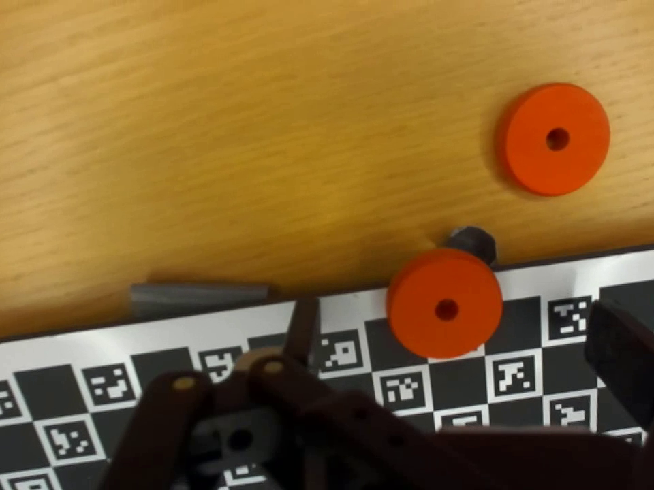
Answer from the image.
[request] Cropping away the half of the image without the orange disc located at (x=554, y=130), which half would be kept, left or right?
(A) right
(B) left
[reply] (A) right
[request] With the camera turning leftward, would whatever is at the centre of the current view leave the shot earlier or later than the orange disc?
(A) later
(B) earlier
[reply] (A) later
